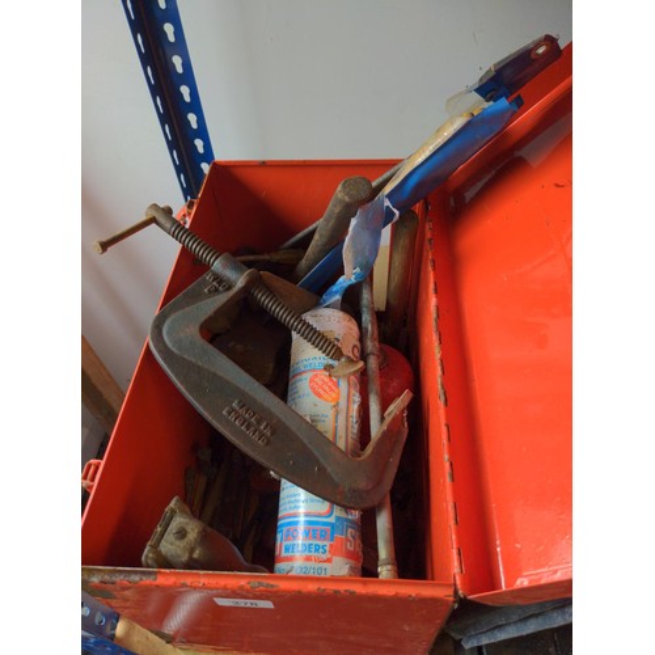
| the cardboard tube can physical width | 9 cm. |
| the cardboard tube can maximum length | 29 cm. |
